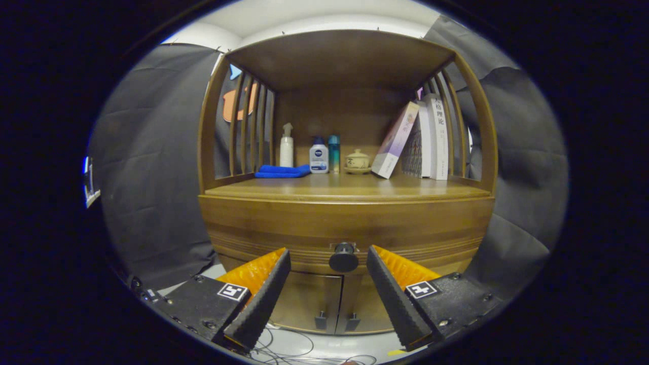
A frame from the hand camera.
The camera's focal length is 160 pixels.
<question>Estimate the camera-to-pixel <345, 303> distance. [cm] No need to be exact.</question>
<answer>approx. 22 centimetres</answer>
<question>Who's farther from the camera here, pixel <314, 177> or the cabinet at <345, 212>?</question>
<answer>pixel <314, 177></answer>
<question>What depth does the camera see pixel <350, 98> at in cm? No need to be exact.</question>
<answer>approx. 50 centimetres</answer>
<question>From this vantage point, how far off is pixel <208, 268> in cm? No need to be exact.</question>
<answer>approx. 58 centimetres</answer>
